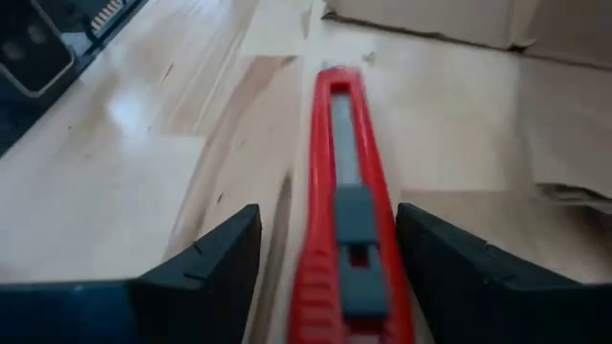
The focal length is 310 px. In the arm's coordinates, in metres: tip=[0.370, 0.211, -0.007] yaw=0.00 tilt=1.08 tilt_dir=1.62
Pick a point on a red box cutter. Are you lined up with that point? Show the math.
Red box cutter: pixel (346, 220)
Spot straight below the gripper: (336, 225)
Gap right in the picture ≈ 0.003 m
Gap up in the picture ≈ -0.005 m
Picture right, in the arm's axes = (cos(yaw), sin(yaw)) = (cos(0.00), sin(0.00)) = (1.000, 0.000)
Picture up, in the arm's axes = (-sin(yaw), cos(yaw)) = (0.000, 1.000)
Move = gap right × picture right + gap up × picture up = 0.003 × (1.000, 0.000) + (-0.005) × (0.000, 1.000) = (0.003, -0.005) m
Target = tip + move = (0.370, 0.211) + (0.003, -0.005) = (0.373, 0.206) m
Length of the move = √(0.003² + (-0.005)²) = 0.006 m
Lined up (within 0.02 m)? 0.006 < 0.02, so yes
